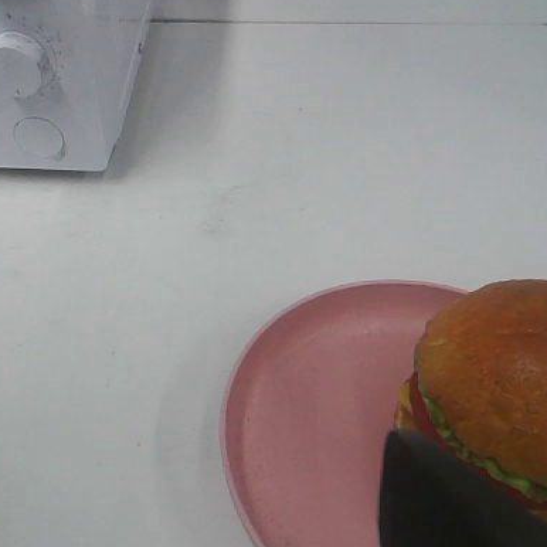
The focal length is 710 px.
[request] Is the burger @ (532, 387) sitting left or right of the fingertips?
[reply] Right, judging by the image.
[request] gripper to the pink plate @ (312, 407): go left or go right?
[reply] Right, that's it.
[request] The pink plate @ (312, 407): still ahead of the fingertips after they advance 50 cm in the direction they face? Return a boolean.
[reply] False
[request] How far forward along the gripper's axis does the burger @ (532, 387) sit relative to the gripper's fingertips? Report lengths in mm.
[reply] 153 mm.
